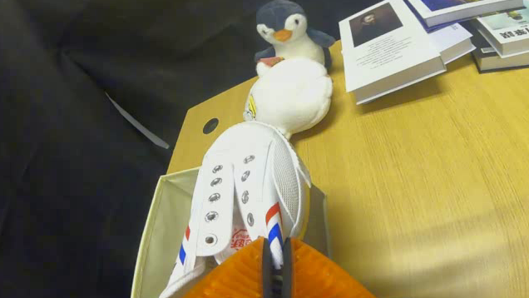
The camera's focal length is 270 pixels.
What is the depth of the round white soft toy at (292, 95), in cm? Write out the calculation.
Actual size ≈ 14.5 cm
Opposite edges: (256, 80), (327, 110)
Size in the image = sqrt((327 - 256)^2 + (110 - 80)^2) = 77 px
Distance = focal length * actual size / size in the image = 270 * 14.5 / 77 = 50.8 cm
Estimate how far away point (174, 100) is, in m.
0.962
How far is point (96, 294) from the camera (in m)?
0.646
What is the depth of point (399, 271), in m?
0.273
